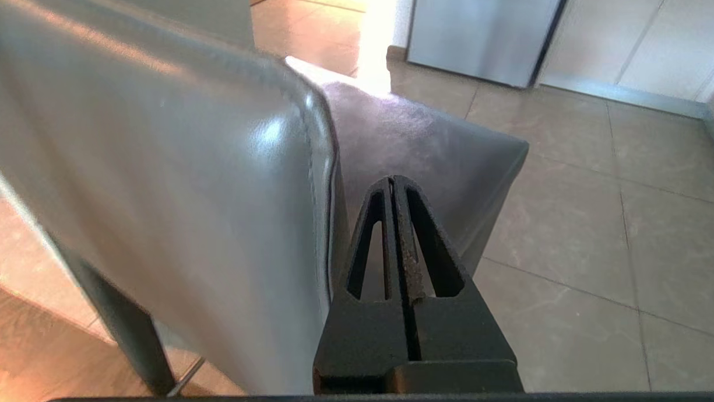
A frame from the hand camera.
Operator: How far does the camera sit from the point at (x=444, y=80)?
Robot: The depth of the point at (x=444, y=80) is 73.0 in.
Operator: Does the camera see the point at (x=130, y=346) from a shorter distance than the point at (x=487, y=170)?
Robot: No.
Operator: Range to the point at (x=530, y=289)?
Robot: The point at (x=530, y=289) is at a depth of 38.9 in.
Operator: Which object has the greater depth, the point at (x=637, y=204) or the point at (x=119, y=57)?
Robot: Checking the point at (x=637, y=204) against the point at (x=119, y=57), the farther from the camera turns out to be the point at (x=637, y=204).
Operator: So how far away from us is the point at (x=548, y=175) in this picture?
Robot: From the look of it, the point at (x=548, y=175) is 53.4 in from the camera.
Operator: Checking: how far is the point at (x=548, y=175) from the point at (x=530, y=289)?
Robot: Measured point to point, the point at (x=548, y=175) and the point at (x=530, y=289) are 21.7 in apart.
